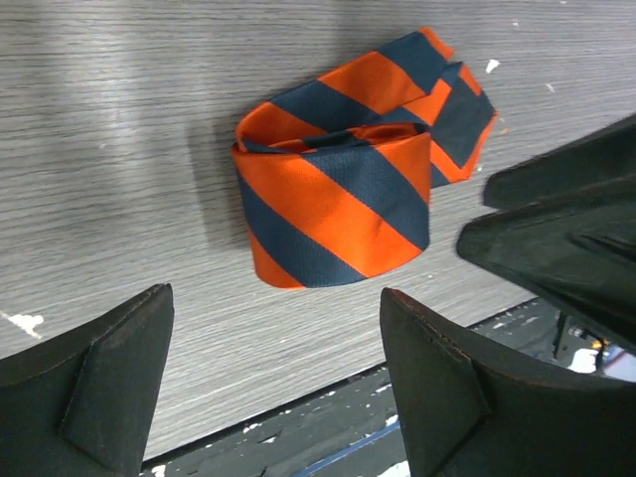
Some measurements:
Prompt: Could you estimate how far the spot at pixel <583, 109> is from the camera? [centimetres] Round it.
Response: About 33 cm

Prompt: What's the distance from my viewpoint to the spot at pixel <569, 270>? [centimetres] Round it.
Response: About 15 cm

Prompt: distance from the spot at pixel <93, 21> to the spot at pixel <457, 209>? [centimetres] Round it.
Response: About 23 cm

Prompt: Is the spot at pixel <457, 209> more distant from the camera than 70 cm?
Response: No

